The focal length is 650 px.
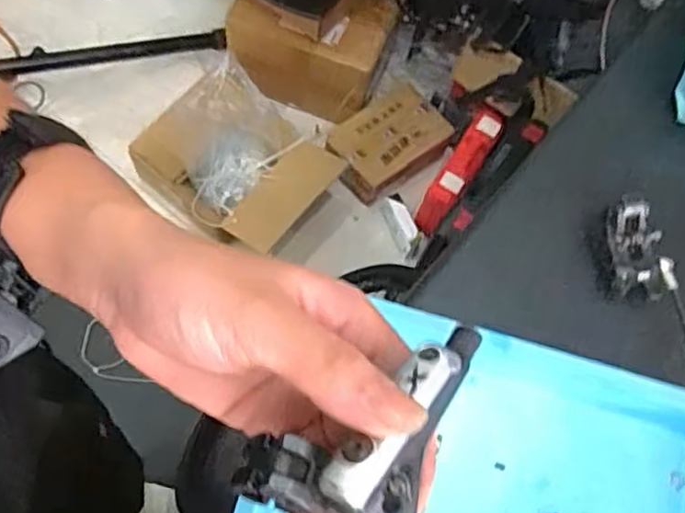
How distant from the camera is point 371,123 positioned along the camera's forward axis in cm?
149.2

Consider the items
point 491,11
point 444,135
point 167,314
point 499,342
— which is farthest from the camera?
point 444,135

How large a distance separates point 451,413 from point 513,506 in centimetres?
7.7

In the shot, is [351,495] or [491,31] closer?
[351,495]

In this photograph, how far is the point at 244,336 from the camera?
20.3 centimetres

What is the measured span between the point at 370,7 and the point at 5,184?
1292 millimetres

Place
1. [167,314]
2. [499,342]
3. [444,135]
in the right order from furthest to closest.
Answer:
[444,135], [499,342], [167,314]

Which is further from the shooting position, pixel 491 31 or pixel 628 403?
pixel 491 31

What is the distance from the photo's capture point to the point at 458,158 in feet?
4.92

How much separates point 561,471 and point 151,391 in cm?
96.2

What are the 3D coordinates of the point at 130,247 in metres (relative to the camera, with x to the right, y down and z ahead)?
(-0.077, -0.003, 0.232)

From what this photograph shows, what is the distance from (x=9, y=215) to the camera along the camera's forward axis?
260mm

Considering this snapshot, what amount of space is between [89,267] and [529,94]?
127.2 cm

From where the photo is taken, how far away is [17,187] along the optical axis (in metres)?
0.26

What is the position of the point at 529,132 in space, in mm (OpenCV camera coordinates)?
(378, -248, 1406)

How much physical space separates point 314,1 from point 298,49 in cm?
15.9

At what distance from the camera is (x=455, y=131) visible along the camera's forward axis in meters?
1.53

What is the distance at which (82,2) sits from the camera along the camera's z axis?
1.71 m

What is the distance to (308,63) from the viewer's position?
143.3cm

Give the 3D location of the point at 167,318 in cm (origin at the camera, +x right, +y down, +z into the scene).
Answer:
(-5.8, 2.1, 21.2)

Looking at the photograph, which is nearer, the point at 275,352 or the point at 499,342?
the point at 275,352

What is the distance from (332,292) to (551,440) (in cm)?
31.7

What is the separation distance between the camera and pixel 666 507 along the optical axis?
0.47 metres
